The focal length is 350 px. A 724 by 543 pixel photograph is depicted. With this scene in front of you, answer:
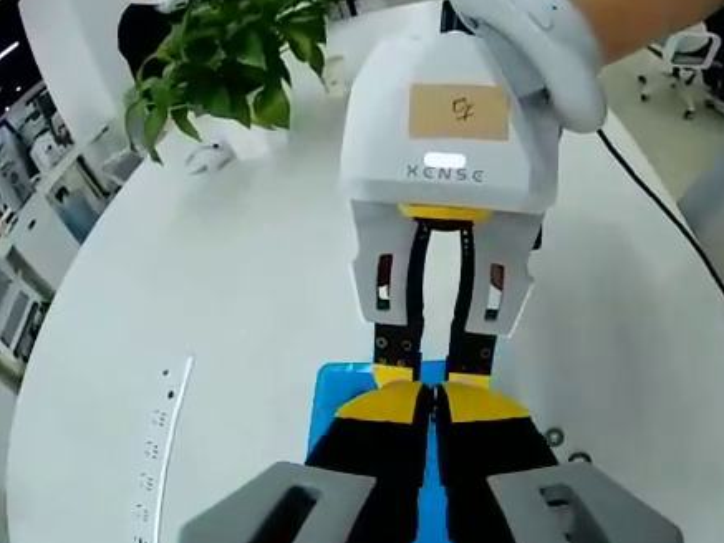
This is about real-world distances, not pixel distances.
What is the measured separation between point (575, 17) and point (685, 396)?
0.957 ft

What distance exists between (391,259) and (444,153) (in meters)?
0.083

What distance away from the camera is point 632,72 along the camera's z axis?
1.657m

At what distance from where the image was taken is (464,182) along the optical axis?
8.4 centimetres

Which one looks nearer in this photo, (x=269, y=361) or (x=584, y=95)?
(x=584, y=95)

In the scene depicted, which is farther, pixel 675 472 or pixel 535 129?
pixel 675 472

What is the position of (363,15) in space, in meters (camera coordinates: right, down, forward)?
(-0.047, -1.164, 1.305)

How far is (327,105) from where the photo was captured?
2.225ft

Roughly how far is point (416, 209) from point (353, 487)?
0.076 metres

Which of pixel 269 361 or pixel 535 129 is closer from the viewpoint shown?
pixel 535 129

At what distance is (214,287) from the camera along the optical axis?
0.434 metres

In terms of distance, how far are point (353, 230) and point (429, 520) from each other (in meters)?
0.317

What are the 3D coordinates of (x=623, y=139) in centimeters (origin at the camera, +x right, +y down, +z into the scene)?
(36.2, -17.9, 36.2)

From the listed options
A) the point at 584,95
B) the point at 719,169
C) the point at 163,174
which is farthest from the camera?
the point at 163,174

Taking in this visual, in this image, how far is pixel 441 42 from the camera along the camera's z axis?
8.3cm

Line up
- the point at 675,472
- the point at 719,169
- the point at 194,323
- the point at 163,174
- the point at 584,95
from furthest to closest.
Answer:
the point at 163,174 → the point at 194,323 → the point at 719,169 → the point at 675,472 → the point at 584,95

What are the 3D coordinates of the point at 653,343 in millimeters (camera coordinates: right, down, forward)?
(240, 72, 217)

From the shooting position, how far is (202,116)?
1.714 ft

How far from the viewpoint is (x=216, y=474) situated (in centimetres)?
27.8

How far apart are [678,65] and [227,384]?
2.333m

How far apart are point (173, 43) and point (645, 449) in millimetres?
812

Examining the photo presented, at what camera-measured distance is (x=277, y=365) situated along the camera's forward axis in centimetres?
33.6

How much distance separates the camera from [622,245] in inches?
11.03
